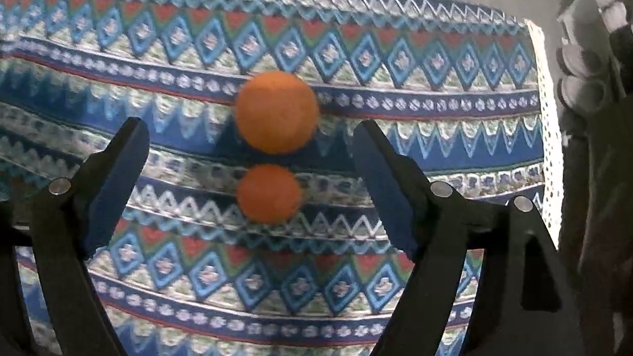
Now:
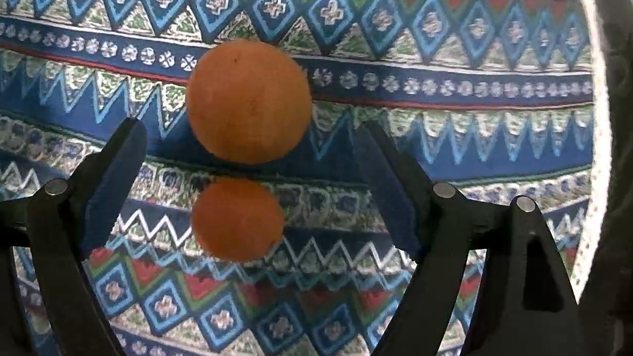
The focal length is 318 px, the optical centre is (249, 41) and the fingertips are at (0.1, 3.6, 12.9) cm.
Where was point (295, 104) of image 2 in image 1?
[307, 116]
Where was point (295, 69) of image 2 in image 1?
[308, 92]
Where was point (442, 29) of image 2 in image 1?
[410, 63]
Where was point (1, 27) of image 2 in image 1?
[67, 56]
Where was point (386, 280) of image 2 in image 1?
[378, 245]
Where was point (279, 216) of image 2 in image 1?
[297, 196]
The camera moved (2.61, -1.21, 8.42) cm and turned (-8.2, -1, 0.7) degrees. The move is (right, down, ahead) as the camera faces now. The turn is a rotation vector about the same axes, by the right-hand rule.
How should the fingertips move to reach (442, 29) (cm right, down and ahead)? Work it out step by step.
Same point in image 1: (410, 63)
Lens distortion: too large to triangulate
Depth by eye ≈ 18.6 cm
Right of the camera ≈ 13.1 cm
Down from the camera ≈ -0.8 cm
From the fingertips = (right, down, depth) − fingertips = (13.1, -0.8, 18.6) − (0.1, 3.6, 12.9) = (13.0, -4.4, 5.7) cm
Between the fingers? no
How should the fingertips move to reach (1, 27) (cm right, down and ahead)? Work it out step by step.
Same point in image 1: (67, 56)
Lens distortion: too large to triangulate
Depth by eye ≈ 20.8 cm
Right of the camera ≈ -21.0 cm
Down from the camera ≈ -1.2 cm
From the fingertips = (right, down, depth) − fingertips = (-21.0, -1.2, 20.8) − (0.1, 3.6, 12.9) = (-21.1, -4.8, 7.9) cm
Between the fingers? no
